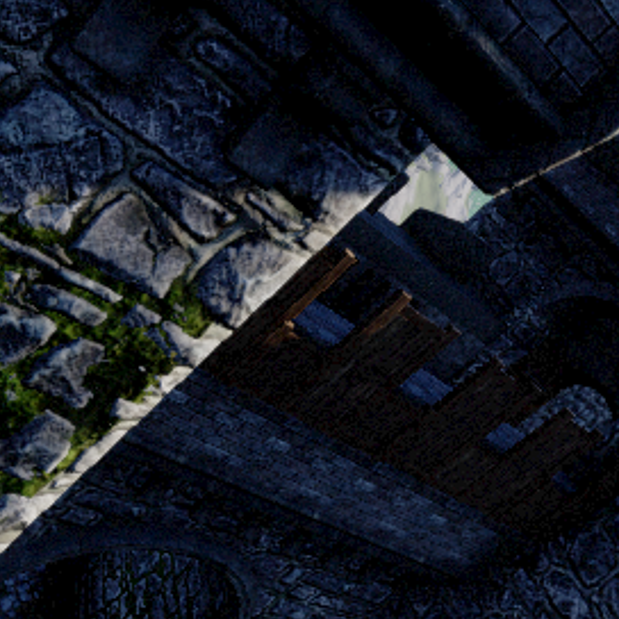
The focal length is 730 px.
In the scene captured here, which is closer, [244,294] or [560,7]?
[560,7]

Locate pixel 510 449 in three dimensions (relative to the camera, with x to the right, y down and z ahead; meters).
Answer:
(2.94, 1.98, 11.56)

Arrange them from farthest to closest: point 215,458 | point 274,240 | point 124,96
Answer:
point 215,458
point 274,240
point 124,96

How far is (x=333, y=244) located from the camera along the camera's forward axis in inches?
506

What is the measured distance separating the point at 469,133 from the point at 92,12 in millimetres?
2015

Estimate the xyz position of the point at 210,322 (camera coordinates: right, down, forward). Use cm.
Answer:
(-66, 5, 477)

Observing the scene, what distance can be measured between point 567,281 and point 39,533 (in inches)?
433

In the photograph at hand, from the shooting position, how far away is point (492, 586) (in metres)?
14.1

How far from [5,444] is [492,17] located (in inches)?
161

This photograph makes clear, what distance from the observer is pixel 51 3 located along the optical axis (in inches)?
125

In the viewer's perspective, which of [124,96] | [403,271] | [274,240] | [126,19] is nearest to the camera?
[126,19]

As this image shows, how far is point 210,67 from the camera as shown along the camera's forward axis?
360 centimetres

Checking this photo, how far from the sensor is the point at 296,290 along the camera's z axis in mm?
8245

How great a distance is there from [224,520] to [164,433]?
9.87 feet

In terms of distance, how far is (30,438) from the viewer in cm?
502

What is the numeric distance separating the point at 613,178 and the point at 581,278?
2.09 metres

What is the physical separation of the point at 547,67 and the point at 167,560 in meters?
15.0

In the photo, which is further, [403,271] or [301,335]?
[403,271]

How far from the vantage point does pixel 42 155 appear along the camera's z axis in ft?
12.0

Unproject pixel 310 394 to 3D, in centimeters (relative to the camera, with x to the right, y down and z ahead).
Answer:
(-3, 101, 948)

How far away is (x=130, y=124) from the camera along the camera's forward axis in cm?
369

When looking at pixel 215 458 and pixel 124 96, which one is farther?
pixel 215 458

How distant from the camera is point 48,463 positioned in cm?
523
